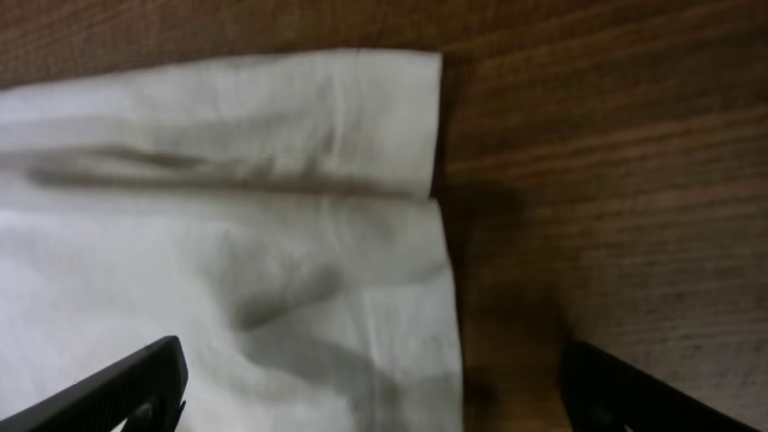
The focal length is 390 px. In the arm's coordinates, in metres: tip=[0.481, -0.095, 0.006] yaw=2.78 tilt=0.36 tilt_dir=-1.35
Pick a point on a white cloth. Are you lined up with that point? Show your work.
White cloth: at (220, 216)
Spot straight below the gripper: (390, 333)
Error right in the image ≈ -0.051 m
Error up in the image ≈ 0.031 m
Image right, in the arm's axes = (cos(yaw), sin(yaw)) = (cos(2.78), sin(2.78)) = (-0.935, 0.354)
Image up, in the arm's axes = (-sin(yaw), cos(yaw)) = (-0.354, -0.935)
Move = error right × image right + error up × image up = -0.051 × (-0.935, 0.354) + 0.031 × (-0.354, -0.935) = (0.037, -0.047) m
Goal = tip + move = (0.481, -0.095) + (0.037, -0.047) = (0.518, -0.142) m
Length of the move = √(0.037² + (-0.047)²) = 0.060 m
Lined up (within 0.02 m)? 0.060 ≥ 0.02, so no
